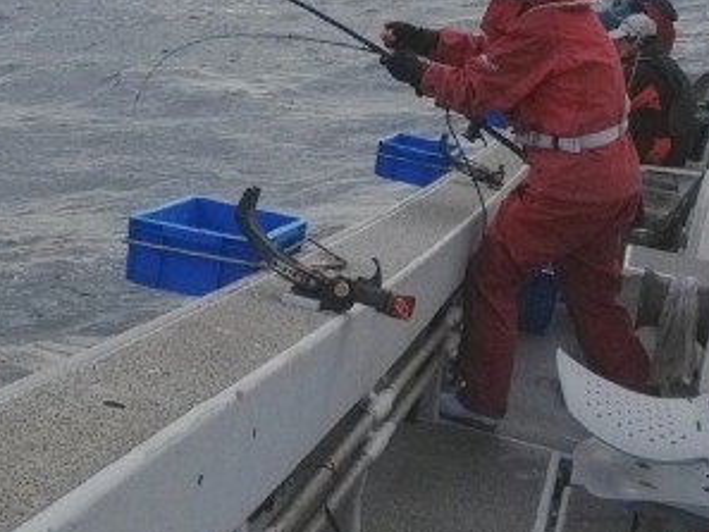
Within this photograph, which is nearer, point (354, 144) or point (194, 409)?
point (194, 409)

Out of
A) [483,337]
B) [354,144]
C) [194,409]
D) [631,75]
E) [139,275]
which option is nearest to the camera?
[194,409]

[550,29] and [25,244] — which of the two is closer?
[550,29]

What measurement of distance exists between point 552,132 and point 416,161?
1986mm

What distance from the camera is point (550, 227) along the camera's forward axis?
14.3ft

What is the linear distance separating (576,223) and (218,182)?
30.4ft

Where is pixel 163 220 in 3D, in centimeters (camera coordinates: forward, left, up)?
(396, 64, 15)

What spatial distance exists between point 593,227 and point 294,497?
6.33 feet

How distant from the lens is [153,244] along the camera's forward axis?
3.73 meters

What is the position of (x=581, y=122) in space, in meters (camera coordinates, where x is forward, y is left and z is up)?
(4.28, -0.79, 0.50)

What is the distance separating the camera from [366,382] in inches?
132

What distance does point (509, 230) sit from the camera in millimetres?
4423

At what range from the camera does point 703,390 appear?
4.08 m

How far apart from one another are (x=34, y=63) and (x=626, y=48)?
63.9 feet

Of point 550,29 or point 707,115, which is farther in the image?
point 707,115

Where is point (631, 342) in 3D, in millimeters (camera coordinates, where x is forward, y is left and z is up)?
(4825, -1063, -289)

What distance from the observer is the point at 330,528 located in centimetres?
327

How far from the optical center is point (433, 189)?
17.6 feet

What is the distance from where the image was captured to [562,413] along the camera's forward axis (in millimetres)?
4973

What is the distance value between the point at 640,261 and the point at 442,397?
1.06 meters

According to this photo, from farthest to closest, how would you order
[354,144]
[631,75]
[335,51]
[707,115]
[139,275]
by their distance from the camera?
[335,51] > [354,144] > [707,115] > [631,75] > [139,275]

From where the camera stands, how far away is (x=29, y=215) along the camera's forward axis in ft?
37.0

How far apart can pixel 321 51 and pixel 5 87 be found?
11355 mm
